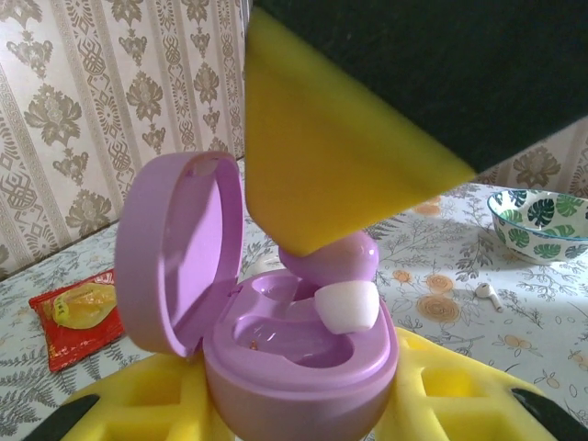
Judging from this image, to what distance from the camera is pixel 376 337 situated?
0.229 feet

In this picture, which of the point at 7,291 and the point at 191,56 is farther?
the point at 191,56

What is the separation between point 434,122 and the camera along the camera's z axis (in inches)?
1.63

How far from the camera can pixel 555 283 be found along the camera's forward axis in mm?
368

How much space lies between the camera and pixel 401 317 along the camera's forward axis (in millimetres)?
334

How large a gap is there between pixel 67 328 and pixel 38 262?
0.193m

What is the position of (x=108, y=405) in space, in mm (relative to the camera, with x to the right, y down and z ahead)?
(-31, 31, 59)

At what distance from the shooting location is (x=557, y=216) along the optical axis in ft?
1.404

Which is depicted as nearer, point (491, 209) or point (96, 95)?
point (491, 209)

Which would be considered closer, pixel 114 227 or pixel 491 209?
pixel 491 209

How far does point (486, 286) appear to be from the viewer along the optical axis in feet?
1.183

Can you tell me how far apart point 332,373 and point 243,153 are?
765mm

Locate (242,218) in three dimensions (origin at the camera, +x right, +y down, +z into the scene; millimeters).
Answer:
(-16, -1, 107)

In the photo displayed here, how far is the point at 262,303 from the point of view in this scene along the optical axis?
0.084 meters

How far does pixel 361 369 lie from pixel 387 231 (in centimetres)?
42.9

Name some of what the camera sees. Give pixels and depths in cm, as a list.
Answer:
- open charging case [294, 367]: 5.9 cm
- red packet [78, 312]: 32.8 cm
- patterned bowl [542, 220]: 43.6 cm
- loose white earbud [486, 294]: 35.5 cm

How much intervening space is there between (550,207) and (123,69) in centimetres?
59.8

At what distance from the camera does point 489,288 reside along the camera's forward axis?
1.176 feet
